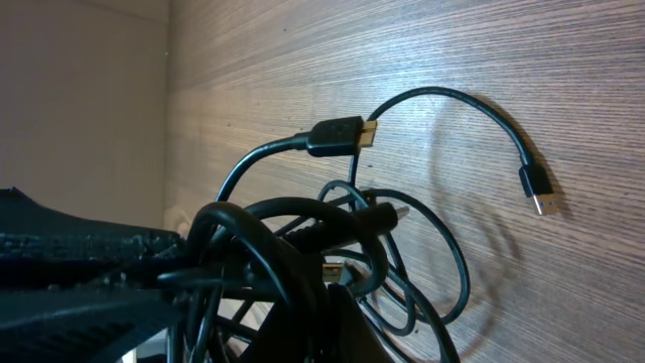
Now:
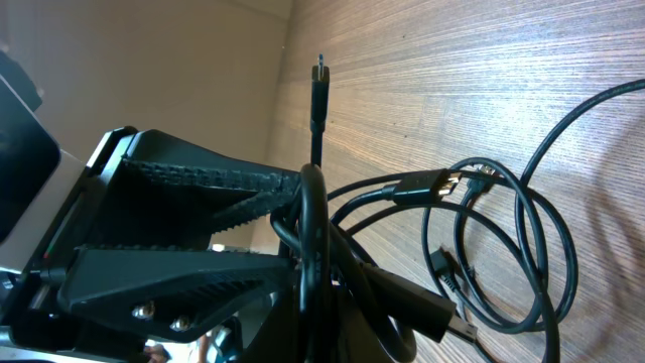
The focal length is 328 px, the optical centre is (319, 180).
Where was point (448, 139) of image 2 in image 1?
hidden
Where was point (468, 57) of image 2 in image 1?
[346, 44]
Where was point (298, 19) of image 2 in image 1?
[178, 22]
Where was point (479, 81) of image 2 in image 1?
[359, 65]
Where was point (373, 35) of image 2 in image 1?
[256, 32]
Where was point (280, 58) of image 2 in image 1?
[165, 66]
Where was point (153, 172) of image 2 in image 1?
moved
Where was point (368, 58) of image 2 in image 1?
[254, 56]
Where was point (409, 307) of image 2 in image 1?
moved
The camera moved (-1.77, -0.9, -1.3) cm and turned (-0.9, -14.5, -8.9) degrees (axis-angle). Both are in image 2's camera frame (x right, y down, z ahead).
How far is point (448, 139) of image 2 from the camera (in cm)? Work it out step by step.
Same point in image 1: hidden, so can't triangulate
Depth ≈ 33.8 cm
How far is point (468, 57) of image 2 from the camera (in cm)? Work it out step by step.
Same point in image 1: (346, 44)
Lens distortion: small
Corrected for the turn = (346, 44) rotated by (0.9, 14.5, 8.9) degrees = (457, 42)
Parallax in y = 42 - 57 = -15 px
Pixels from centre = 42 - 180 = -138 px
Depth = (focal length × move down - pixels from centre × move ahead) / parallax = (328 × (-0.9) - (-138) × (-1.3)) / (-15) = (-295.2 - 179.4) / (-15) = -474.6 / (-15) = 31.6 cm
